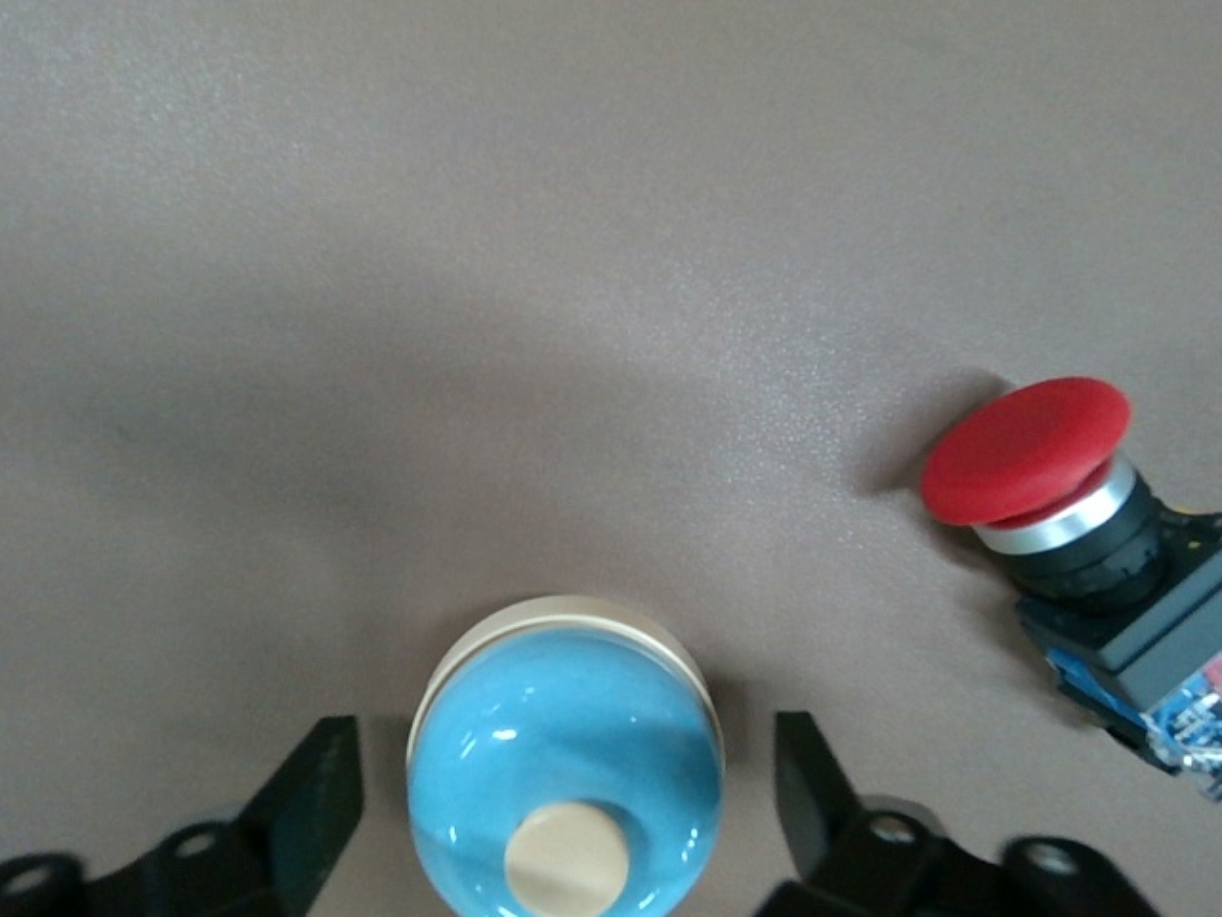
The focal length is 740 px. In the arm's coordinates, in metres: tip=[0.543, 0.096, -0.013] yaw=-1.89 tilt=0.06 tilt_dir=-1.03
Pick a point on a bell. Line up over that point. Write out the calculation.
Bell: pixel (575, 747)
Where the gripper would land: (566, 730)
Gap right in the picture ≈ 0.003 m
Gap up in the picture ≈ 0.015 m, ignoring height (the point only appears below the landing spot because of the viewpoint)
Picture right, in the arm's axes = (cos(yaw), sin(yaw)) = (cos(-1.89), sin(-1.89)) = (-0.314, -0.949)
Picture up, in the arm's axes = (-sin(yaw), cos(yaw)) = (0.949, -0.314)
Move = gap right × picture right + gap up × picture up = 0.003 × (-0.314, -0.949) + 0.015 × (0.949, -0.314) = (0.013, -0.008) m
New position = tip + move = (0.543, 0.096) + (0.013, -0.008) = (0.556, 0.088) m
Length of the move = √(0.013² + (-0.008)²) = 0.015 m
Lined up before moving (within 0.02 m)? 0.015 < 0.02, so yes
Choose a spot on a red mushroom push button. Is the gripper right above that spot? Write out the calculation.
Red mushroom push button: pixel (1060, 499)
Where the gripper would land: (566, 730)
Gap right in the picture ≈ 0.090 m
Gap up in the picture ≈ 0.054 m
Picture right, in the arm's axes = (cos(yaw), sin(yaw)) = (cos(-1.89), sin(-1.89)) = (-0.314, -0.949)
Picture up, in the arm's axes = (-sin(yaw), cos(yaw)) = (0.949, -0.314)
Move = gap right × picture right + gap up × picture up = 0.090 × (-0.314, -0.949) + 0.054 × (0.949, -0.314) = (0.023, -0.102) m
New position = tip + move = (0.543, 0.096) + (0.023, -0.102) = (0.566, -0.006) m
Length of the move = √(0.023² + (-0.102)²) = 0.105 m
Lined up (within 0.02 m)? 0.105 ≥ 0.02, so no
